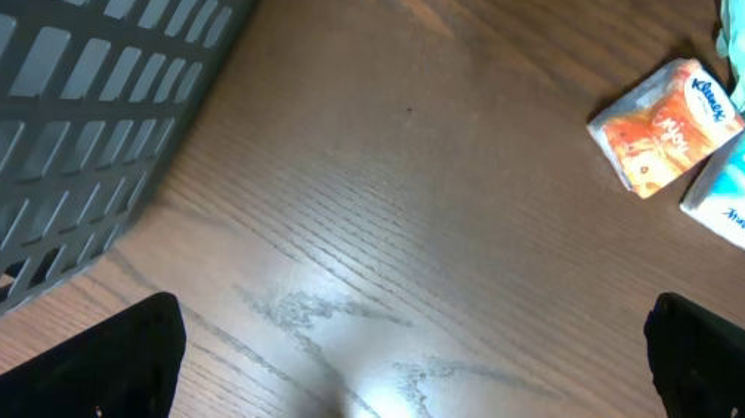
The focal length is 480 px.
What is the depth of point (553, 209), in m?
0.311
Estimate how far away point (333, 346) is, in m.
0.322
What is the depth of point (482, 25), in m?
0.310
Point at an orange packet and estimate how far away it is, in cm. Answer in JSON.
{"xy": [674, 120], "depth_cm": 27.1}
